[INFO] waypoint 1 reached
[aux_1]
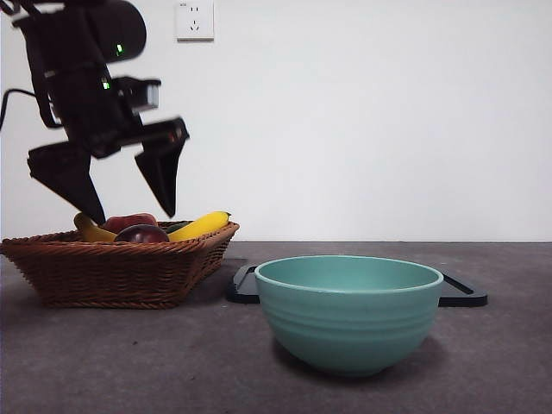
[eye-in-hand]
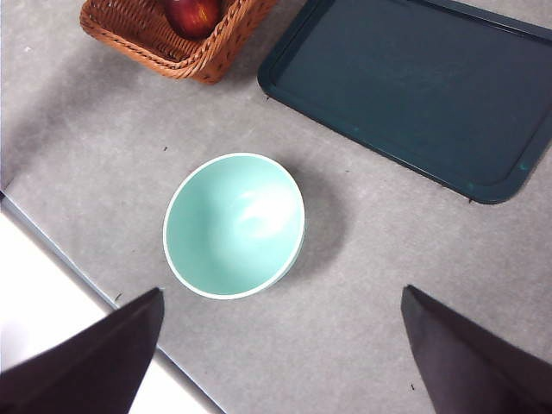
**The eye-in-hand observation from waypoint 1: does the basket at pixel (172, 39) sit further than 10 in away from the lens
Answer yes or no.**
Yes.

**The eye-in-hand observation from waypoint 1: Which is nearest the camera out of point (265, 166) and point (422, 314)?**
Point (422, 314).

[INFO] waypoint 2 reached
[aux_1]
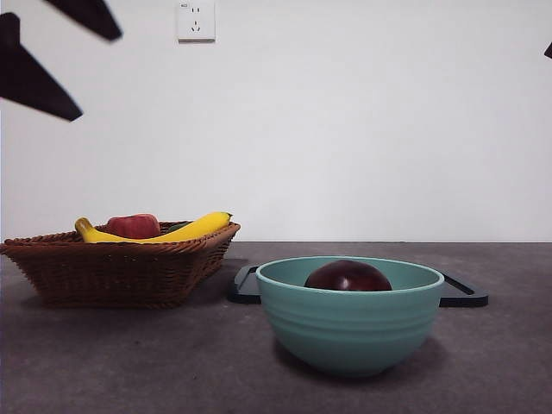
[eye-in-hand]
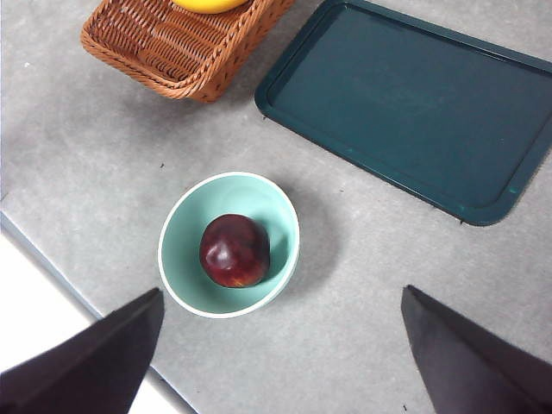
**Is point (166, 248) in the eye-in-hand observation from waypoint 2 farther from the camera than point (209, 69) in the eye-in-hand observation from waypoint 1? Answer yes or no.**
No.

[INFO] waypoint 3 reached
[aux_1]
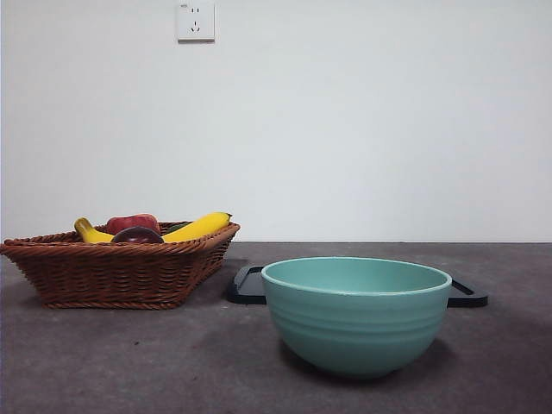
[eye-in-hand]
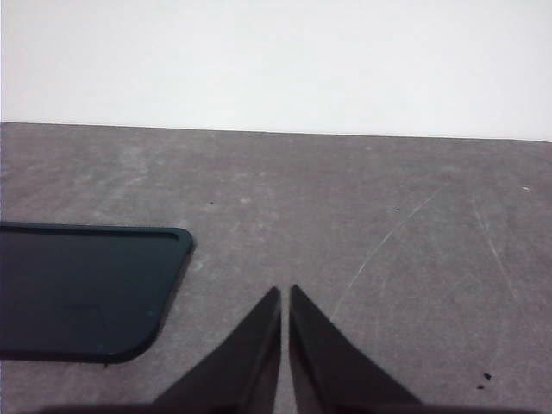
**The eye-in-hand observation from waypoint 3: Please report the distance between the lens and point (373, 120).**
27.6 in.

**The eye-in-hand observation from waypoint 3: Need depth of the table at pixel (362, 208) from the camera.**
18.6 in.

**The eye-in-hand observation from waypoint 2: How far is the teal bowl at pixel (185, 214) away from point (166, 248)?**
1.3 in.

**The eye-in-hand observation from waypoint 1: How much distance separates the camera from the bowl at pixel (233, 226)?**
14.4 in.

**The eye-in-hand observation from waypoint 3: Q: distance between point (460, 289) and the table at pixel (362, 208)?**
6.2 in.

